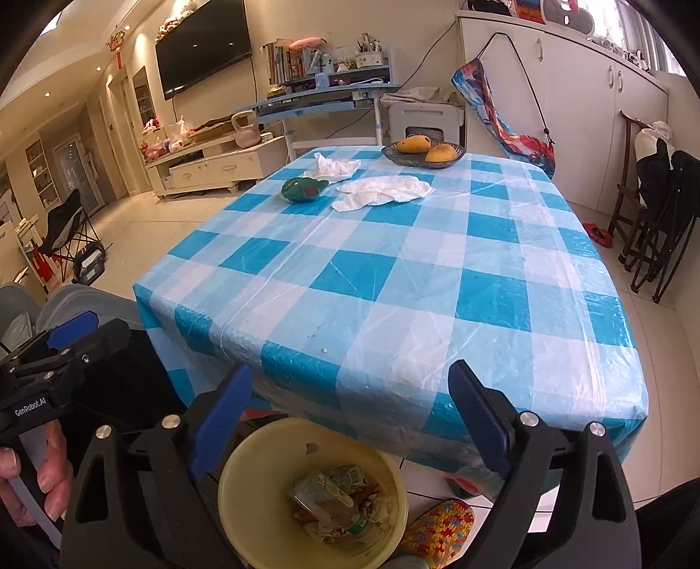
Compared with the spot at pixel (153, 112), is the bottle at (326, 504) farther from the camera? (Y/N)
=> N
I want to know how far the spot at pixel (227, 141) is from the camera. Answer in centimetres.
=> 141.5 cm
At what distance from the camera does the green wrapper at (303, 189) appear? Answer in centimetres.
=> 31.3 cm
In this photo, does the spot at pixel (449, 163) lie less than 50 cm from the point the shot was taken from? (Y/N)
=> Y
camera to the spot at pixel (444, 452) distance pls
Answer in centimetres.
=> 14.7 cm
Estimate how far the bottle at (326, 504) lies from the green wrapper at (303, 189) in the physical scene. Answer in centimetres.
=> 46.8 cm
